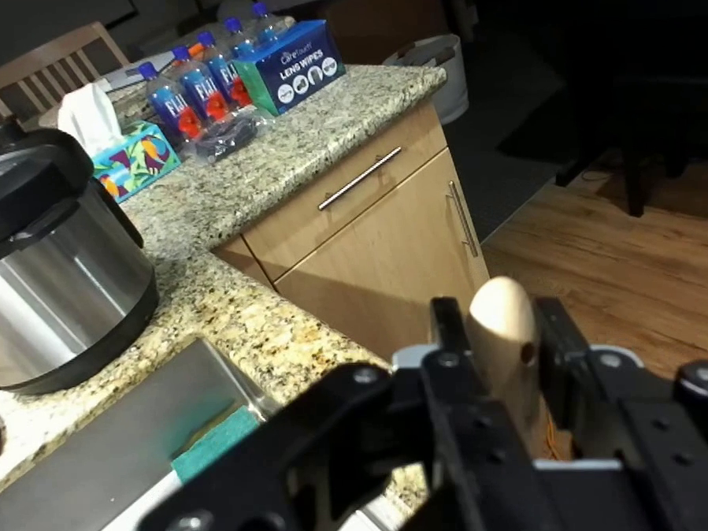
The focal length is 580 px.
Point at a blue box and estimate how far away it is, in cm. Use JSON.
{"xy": [297, 66], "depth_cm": 115.8}
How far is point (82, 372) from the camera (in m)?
0.671
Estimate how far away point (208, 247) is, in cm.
87.8
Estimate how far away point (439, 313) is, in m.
0.155
